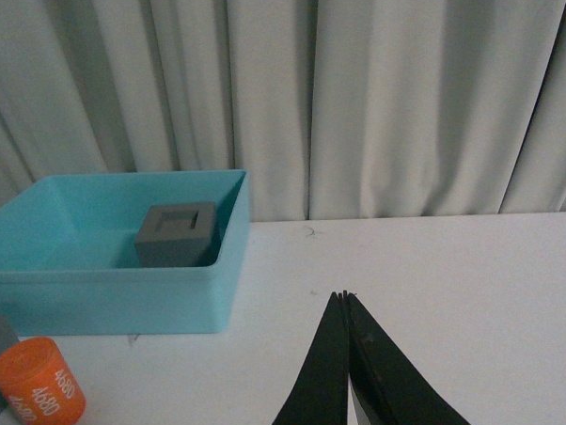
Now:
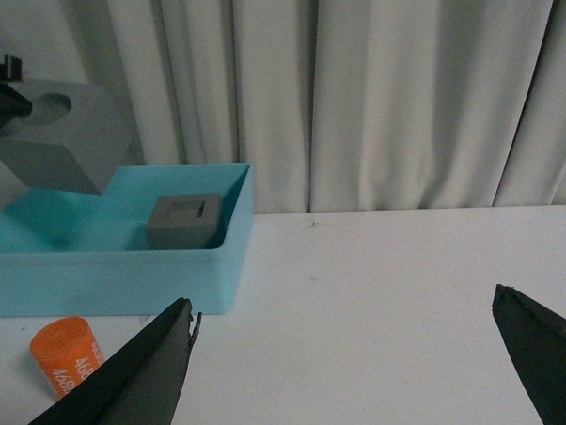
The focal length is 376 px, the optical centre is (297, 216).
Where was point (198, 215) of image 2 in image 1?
[191, 227]
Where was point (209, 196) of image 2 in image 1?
[203, 205]
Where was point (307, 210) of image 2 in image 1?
[307, 217]
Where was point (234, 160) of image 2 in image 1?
[229, 166]
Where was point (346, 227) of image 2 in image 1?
[347, 235]
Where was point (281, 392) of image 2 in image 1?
hidden
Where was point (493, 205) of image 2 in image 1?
[499, 212]
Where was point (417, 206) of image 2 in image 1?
[421, 213]
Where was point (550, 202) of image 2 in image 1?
[559, 209]
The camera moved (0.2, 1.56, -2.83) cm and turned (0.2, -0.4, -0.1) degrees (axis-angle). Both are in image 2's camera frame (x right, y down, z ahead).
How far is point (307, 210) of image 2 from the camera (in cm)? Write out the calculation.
In image 1: (307, 217)
Lens distortion: small
Corrected for the turn = (307, 217) rotated by (-0.2, 0.4, 0.1) degrees = (310, 218)
Disparity in y = 218 − 210 = 8 px, too small to triangulate
Depth ≈ 67.4 cm
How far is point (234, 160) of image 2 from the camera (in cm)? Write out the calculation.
In image 1: (229, 166)
Lens distortion: small
Corrected for the turn = (229, 166) rotated by (-0.2, 0.4, 0.1) degrees = (232, 167)
Disparity in y = 167 − 160 = 7 px, too small to triangulate
Depth ≈ 60.5 cm
